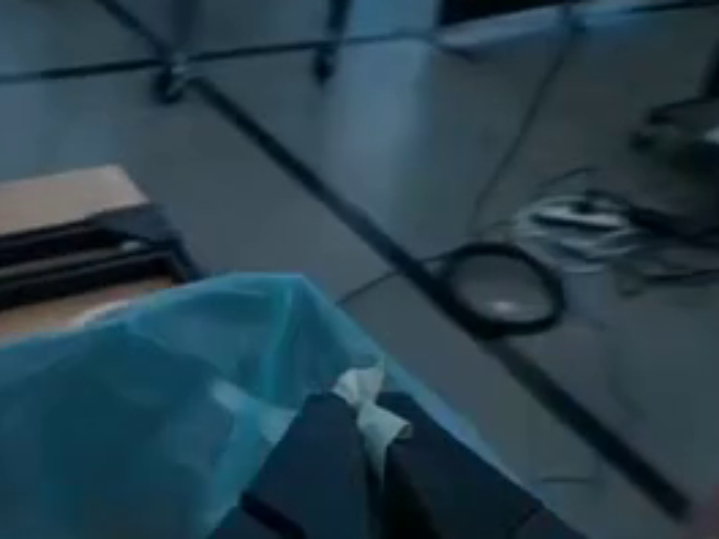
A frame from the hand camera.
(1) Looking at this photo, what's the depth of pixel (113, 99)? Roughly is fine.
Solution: 2.6 m from the camera.
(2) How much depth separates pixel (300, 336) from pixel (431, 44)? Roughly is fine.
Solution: That's about 3.1 m.
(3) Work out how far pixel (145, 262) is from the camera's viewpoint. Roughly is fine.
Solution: Roughly 0.7 m.
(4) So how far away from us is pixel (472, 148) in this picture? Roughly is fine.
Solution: The camera is 2.7 m from pixel (472, 148).
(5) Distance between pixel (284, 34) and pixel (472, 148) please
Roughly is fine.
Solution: Straight line: 0.9 m.
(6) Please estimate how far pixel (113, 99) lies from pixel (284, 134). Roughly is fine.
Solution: Close to 0.5 m.
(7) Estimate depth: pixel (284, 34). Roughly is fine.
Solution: Around 3.2 m.
